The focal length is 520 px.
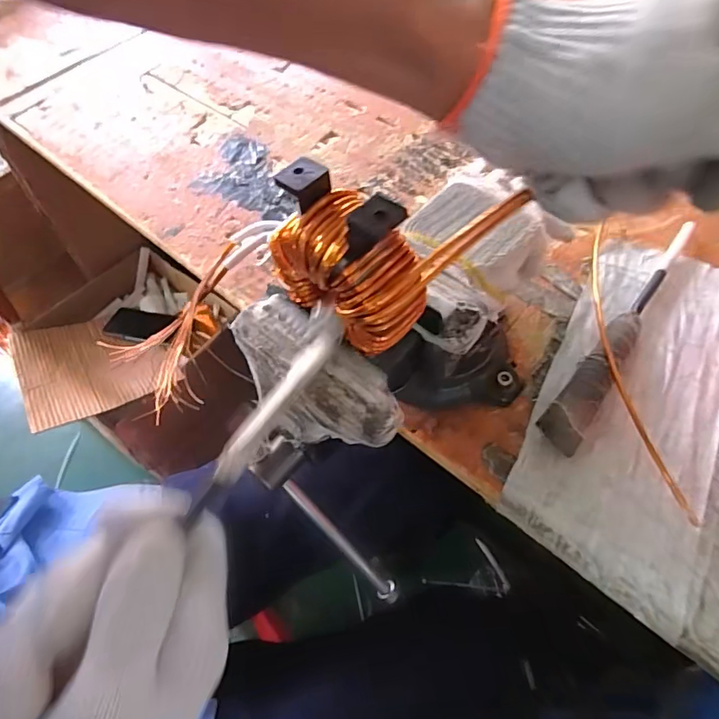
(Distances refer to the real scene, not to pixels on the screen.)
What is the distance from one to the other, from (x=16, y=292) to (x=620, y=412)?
1.14m

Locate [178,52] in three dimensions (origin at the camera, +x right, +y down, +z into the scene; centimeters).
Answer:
(-23.1, -39.2, 65.8)

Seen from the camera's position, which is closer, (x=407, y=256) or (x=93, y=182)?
(x=407, y=256)

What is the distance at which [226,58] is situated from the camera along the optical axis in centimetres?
66.1

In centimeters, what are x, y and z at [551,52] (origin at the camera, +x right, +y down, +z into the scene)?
(6.7, -10.7, 18.1)

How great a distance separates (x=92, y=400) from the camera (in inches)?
33.55

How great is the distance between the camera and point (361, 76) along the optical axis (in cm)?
21.1

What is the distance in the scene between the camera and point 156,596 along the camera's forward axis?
0.695 feet

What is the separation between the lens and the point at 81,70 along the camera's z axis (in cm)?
66.6

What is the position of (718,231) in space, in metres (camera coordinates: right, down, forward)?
(0.323, -0.115, 0.465)

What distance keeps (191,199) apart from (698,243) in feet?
1.59

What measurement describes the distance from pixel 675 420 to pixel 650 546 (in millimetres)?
95

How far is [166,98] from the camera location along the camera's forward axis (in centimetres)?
62.4

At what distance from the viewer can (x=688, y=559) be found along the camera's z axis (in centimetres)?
31.6

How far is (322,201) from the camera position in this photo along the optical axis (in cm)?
23.9

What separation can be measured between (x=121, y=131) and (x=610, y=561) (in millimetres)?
645

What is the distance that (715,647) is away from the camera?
0.951 ft

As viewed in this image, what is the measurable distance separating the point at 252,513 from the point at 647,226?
438 millimetres

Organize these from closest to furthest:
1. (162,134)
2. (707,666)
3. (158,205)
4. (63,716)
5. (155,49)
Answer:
(63,716)
(707,666)
(158,205)
(162,134)
(155,49)

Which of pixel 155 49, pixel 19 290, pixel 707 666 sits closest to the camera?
pixel 707 666

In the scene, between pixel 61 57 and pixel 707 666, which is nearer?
pixel 707 666

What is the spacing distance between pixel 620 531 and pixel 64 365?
952 mm

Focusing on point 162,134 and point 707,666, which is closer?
point 707,666
